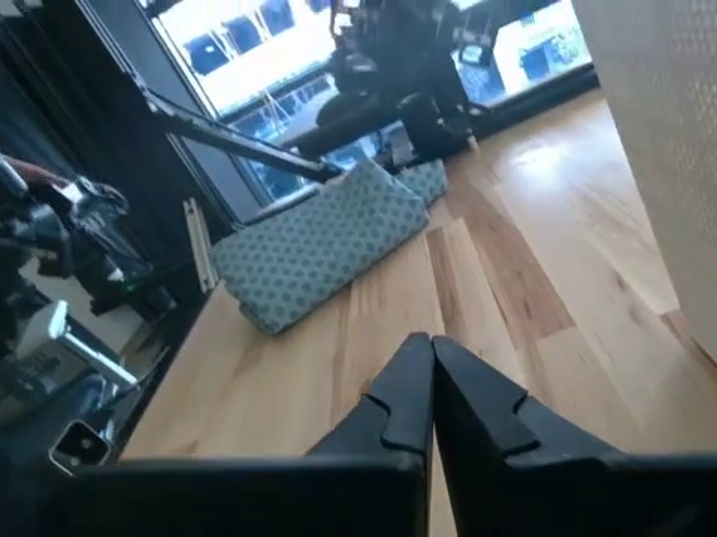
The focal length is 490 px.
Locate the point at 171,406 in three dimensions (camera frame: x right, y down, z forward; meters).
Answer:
(-0.171, 0.127, 0.455)

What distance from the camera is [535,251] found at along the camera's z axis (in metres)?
0.391

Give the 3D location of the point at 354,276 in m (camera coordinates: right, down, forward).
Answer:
(-0.003, 0.008, 0.502)

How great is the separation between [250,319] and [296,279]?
0.070 metres

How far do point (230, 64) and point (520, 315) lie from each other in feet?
10.327

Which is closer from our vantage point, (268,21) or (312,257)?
(312,257)

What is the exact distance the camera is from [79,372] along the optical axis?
5.405ft

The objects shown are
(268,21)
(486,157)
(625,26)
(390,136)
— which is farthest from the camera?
(268,21)

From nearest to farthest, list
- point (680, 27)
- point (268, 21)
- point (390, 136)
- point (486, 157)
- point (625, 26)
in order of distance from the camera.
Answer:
1. point (680, 27)
2. point (625, 26)
3. point (486, 157)
4. point (390, 136)
5. point (268, 21)

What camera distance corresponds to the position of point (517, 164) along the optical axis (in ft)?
1.801

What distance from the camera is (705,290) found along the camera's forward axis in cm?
19.5

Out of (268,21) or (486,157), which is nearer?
(486,157)

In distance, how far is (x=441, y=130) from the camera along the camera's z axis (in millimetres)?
683

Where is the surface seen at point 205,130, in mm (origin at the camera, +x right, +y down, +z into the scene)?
(-222, -202, 722)

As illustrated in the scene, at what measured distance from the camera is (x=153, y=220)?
9.748 feet

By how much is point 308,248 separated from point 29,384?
1.575 meters

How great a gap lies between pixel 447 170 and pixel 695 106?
1.668 ft

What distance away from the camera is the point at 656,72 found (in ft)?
0.487

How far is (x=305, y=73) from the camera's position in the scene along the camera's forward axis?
9.902ft

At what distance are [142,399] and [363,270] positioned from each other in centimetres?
25.6

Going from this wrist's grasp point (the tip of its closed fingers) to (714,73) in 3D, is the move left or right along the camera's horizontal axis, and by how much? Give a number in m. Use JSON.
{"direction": "right", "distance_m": 0.075}

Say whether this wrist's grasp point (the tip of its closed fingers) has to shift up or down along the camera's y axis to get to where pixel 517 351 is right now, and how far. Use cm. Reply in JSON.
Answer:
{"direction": "down", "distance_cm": 3.5}

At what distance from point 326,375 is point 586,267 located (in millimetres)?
214

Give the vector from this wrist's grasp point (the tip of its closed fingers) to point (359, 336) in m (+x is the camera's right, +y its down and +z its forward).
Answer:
(-0.016, 0.038, 0.301)

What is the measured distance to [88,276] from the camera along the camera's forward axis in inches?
33.27

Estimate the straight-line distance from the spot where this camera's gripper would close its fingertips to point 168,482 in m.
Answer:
0.079

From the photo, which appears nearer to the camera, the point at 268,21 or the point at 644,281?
the point at 644,281
